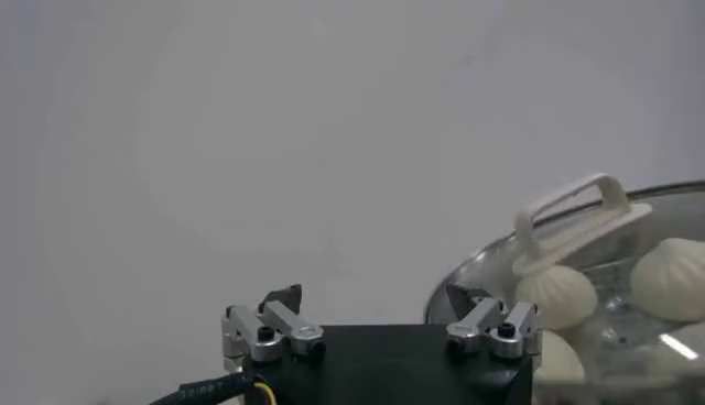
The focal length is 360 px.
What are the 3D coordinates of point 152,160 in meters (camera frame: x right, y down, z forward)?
(-0.316, -0.069, 0.563)

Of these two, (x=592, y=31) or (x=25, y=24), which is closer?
(x=25, y=24)

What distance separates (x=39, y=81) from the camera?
1.774 ft

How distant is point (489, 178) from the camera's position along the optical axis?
602 mm

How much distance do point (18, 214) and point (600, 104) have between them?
0.950 metres

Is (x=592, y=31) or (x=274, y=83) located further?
(x=592, y=31)

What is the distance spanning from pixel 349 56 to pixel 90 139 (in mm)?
421

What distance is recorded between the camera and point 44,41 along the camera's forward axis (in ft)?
1.772

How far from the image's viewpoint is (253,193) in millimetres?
579

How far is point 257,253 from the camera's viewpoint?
22.94 inches

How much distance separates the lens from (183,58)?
0.560 metres

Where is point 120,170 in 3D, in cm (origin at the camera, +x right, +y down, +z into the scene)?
(-36.2, -5.3, 55.7)

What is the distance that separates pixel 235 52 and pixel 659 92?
0.725m

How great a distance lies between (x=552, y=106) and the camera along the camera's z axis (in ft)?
2.005

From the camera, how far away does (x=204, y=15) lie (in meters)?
0.560

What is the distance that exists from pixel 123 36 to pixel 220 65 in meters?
0.152

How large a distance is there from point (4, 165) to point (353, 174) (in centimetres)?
51.9

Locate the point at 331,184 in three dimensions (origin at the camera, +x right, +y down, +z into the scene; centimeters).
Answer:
(-3.8, -3.2, 58.4)

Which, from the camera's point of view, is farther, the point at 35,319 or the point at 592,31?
the point at 592,31

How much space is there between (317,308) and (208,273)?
182 millimetres

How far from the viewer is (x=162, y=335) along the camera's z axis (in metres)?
0.564
